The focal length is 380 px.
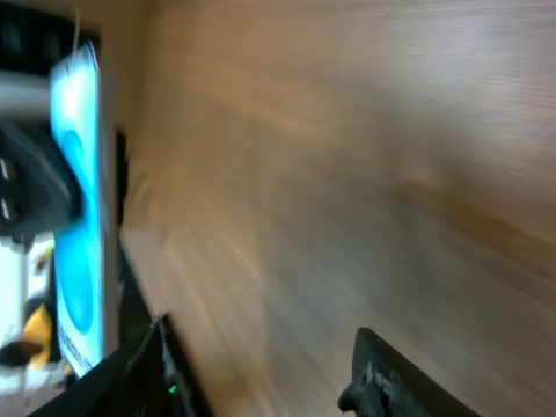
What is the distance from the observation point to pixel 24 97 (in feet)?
0.619

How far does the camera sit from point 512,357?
0.186m

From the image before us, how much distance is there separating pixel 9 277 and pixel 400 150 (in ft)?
8.563

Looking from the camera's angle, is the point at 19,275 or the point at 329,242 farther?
the point at 19,275

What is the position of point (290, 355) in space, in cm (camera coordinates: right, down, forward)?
(1.0, 12.9, 33.3)

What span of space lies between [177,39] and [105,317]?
21.93 inches

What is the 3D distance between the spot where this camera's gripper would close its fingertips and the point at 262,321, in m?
0.288

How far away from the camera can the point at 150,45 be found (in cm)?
73.5

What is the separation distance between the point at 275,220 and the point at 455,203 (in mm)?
177

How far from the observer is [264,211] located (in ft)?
1.222

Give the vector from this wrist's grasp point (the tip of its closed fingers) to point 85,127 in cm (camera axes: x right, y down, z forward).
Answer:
(-6.8, -6.5, 4.5)

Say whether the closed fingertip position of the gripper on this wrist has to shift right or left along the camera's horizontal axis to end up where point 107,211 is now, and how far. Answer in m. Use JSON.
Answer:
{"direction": "left", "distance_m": 0.061}

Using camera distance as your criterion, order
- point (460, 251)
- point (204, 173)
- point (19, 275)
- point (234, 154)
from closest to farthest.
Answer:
point (460, 251) < point (234, 154) < point (204, 173) < point (19, 275)

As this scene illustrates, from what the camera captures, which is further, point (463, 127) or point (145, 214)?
point (145, 214)

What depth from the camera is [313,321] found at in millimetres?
309

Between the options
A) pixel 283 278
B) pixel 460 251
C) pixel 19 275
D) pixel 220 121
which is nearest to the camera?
pixel 460 251

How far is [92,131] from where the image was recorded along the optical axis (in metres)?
0.135

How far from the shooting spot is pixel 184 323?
541mm

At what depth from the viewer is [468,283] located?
0.672 feet

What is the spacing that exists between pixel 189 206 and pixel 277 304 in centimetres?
24.5

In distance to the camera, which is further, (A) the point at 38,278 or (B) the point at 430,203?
(A) the point at 38,278

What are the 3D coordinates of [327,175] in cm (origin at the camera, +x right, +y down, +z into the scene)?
(3.8, -2.6, 29.8)

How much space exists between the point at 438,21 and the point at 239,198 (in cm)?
25.7

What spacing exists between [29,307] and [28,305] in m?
0.033

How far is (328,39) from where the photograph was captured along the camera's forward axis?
301 millimetres

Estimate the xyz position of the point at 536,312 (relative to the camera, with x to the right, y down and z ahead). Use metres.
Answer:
(0.119, 0.048, 0.179)

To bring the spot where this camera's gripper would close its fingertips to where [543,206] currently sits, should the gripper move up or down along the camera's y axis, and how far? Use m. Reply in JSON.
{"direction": "up", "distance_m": 0.035}
